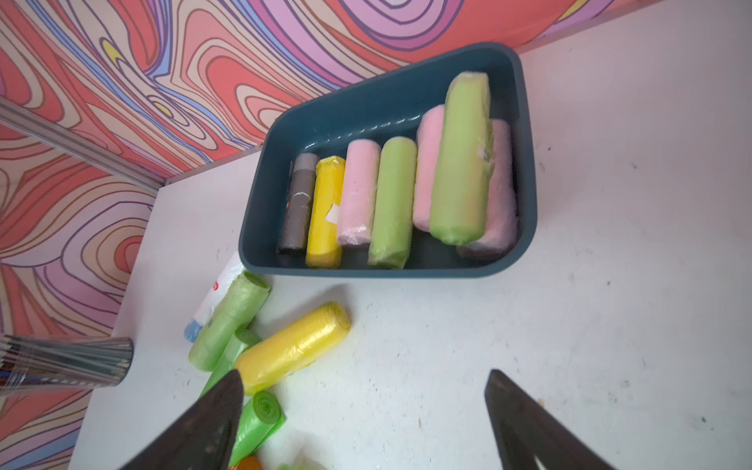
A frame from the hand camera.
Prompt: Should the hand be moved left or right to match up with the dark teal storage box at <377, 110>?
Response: right

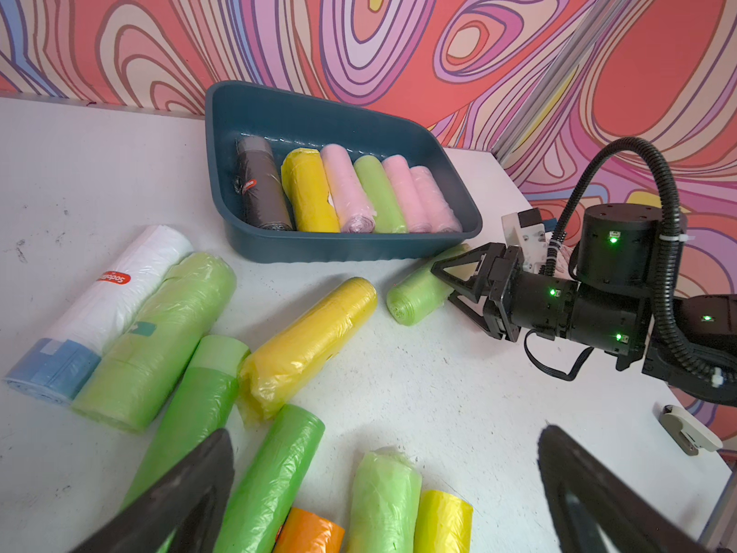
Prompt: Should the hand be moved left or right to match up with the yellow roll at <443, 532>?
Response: right

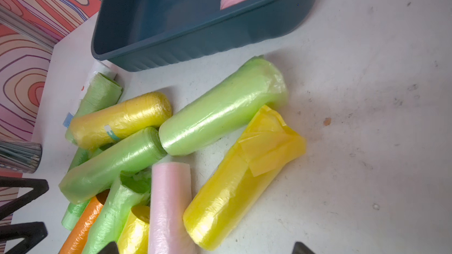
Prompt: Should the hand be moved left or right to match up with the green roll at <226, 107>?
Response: right

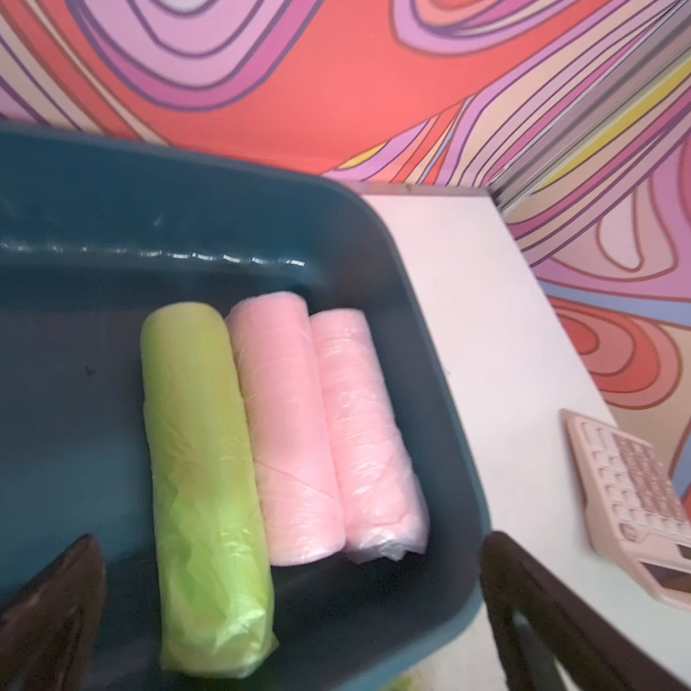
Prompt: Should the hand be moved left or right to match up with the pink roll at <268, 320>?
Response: left

